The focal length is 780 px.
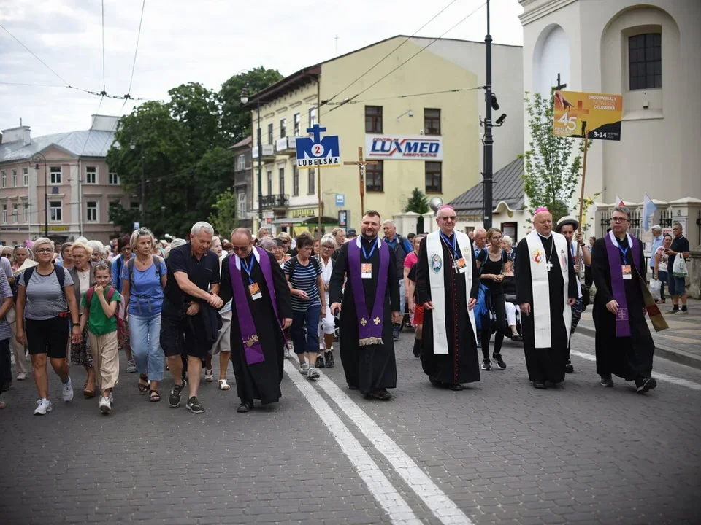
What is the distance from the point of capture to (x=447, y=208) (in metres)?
8.65

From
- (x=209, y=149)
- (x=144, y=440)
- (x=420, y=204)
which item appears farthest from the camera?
(x=209, y=149)

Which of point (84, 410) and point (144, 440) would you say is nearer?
point (144, 440)

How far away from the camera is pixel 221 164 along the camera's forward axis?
61.1m

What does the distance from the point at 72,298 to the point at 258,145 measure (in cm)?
3381

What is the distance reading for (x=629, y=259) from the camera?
8444 millimetres

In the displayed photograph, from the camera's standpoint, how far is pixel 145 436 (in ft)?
22.2

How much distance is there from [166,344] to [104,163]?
235 feet

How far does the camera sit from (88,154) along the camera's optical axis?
2926 inches

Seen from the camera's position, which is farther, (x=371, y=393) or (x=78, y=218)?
(x=78, y=218)

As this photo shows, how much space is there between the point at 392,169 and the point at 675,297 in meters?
27.5

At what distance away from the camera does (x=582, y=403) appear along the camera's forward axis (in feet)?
25.1

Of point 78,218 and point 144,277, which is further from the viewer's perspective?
point 78,218

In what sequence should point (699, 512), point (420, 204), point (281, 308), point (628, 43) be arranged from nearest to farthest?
point (699, 512), point (281, 308), point (628, 43), point (420, 204)

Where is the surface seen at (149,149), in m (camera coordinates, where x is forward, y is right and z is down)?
(60.58, -15.59, -8.80)

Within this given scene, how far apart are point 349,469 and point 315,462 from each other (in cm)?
33

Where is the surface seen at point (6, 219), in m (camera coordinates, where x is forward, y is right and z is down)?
(68.98, -30.35, -3.78)

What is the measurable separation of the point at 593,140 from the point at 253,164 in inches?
1186

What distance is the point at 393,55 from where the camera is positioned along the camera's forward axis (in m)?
41.7

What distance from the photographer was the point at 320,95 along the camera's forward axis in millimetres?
42149

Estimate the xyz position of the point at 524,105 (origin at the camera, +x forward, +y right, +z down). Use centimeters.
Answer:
(3982, 885, -800)

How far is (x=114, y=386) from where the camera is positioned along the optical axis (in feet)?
28.4

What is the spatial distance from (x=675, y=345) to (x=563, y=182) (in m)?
10.2
